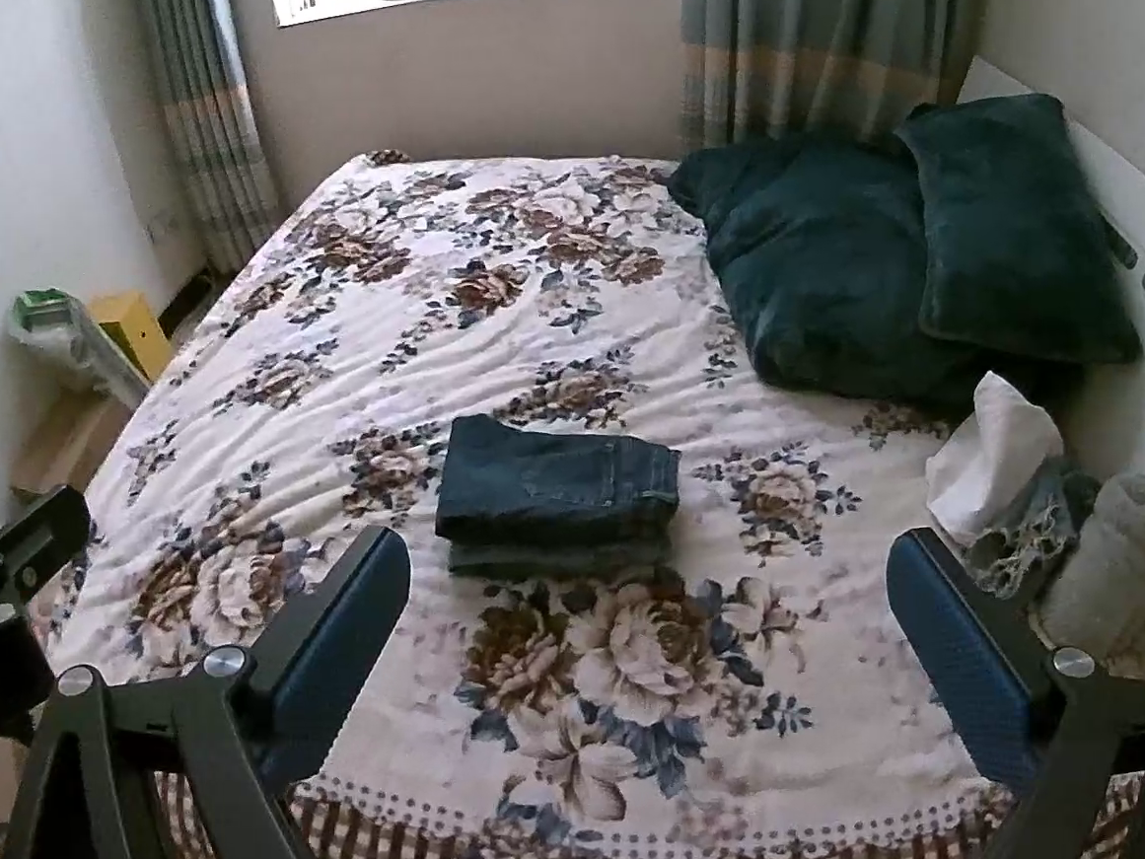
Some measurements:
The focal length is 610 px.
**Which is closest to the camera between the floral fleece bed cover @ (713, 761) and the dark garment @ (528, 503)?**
the floral fleece bed cover

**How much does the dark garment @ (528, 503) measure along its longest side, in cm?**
30.0cm

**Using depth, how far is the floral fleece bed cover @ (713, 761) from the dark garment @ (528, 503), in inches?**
15.5in

